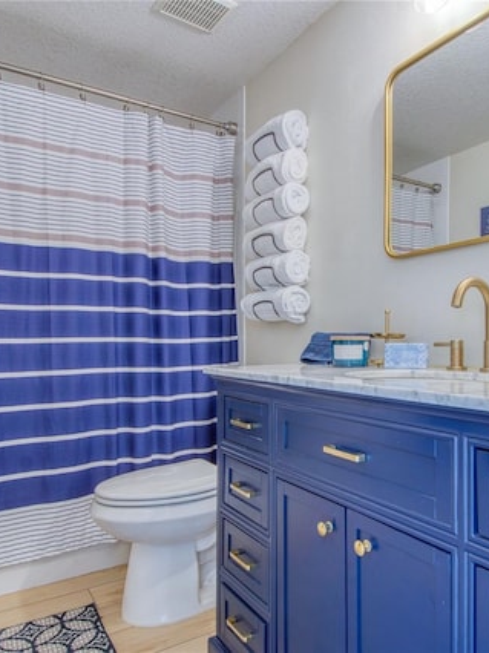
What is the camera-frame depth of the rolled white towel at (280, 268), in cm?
198.5
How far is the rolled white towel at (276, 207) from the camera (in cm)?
197.3
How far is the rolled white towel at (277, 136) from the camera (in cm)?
197.8
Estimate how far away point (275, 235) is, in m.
1.988
